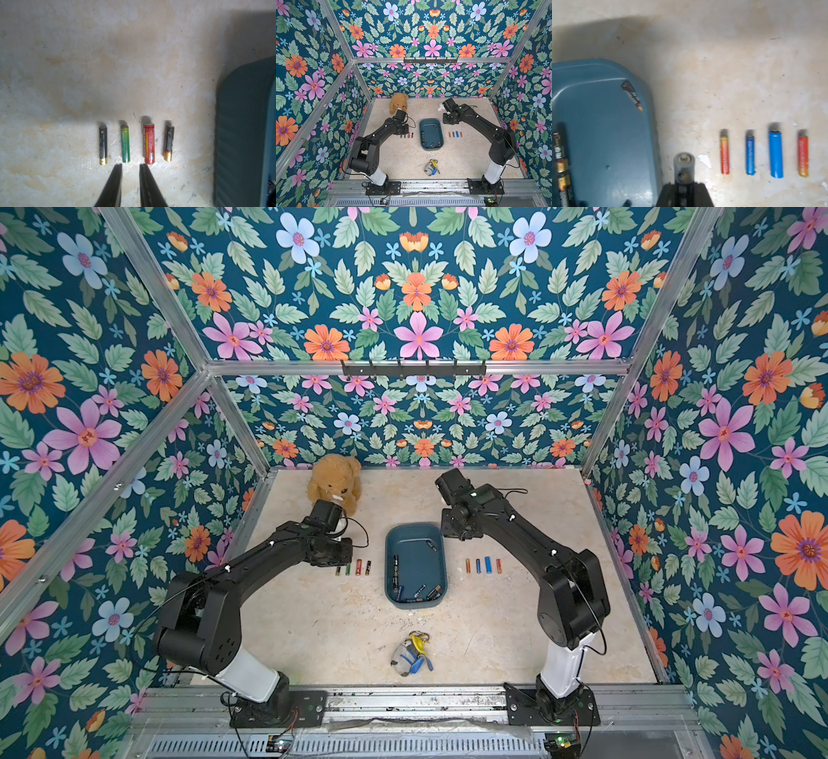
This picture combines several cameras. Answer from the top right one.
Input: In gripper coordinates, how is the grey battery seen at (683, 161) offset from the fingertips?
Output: right: 3 millimeters, up: 21 millimeters and forward: 1 millimeter
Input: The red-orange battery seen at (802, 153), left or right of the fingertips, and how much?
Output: right: 143 millimeters
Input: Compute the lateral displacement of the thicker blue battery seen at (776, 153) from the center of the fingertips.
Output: right: 112 millimeters
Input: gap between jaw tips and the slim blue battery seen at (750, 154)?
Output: approx. 150 millimeters
